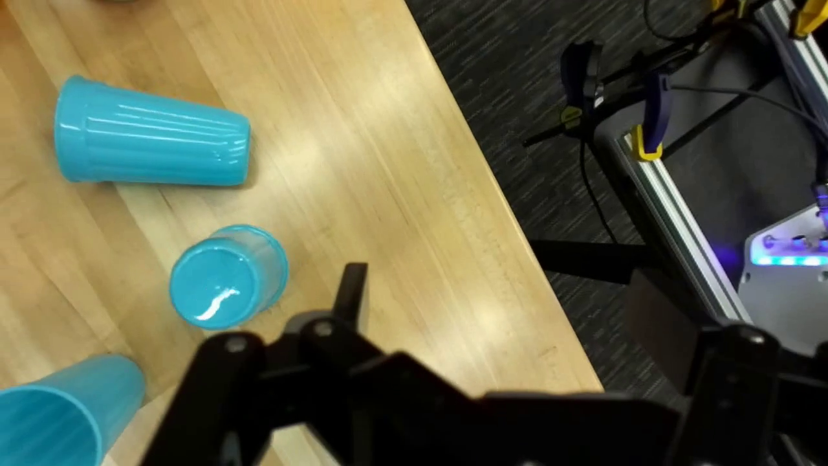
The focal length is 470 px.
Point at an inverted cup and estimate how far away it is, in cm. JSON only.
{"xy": [226, 278], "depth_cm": 28.8}
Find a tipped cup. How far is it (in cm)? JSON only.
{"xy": [154, 133], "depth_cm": 33.3}
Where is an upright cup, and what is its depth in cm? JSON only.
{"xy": [97, 404], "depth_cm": 27.8}
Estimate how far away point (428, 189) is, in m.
0.44
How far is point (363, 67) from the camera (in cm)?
43.2
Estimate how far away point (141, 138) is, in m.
0.33
